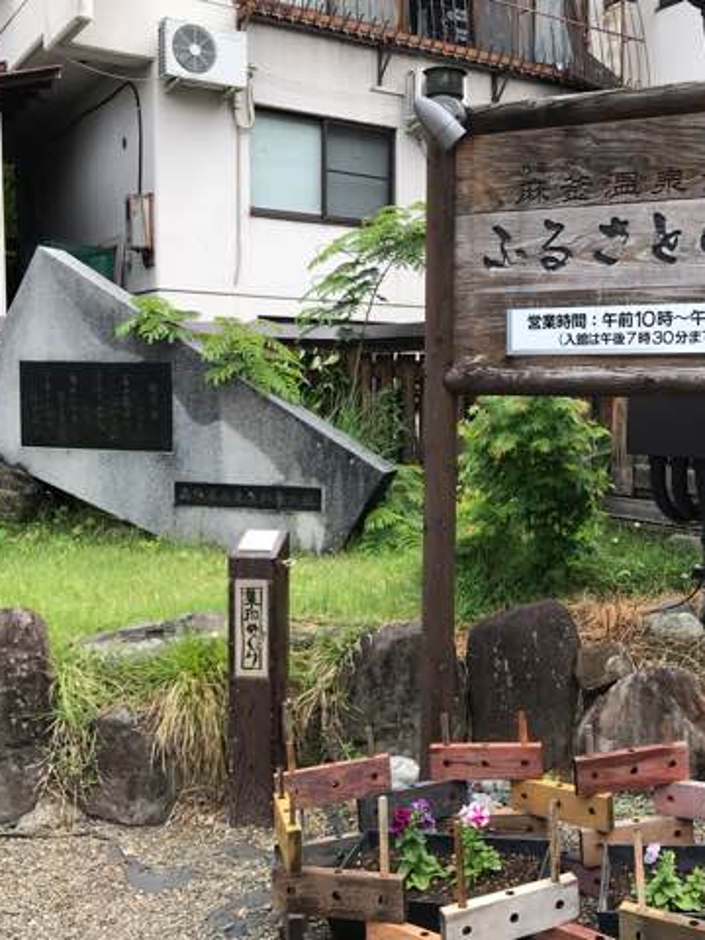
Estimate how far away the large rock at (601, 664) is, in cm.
469.9
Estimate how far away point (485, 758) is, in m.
3.645
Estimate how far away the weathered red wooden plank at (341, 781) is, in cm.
351.8
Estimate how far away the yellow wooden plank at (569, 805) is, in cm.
360.4
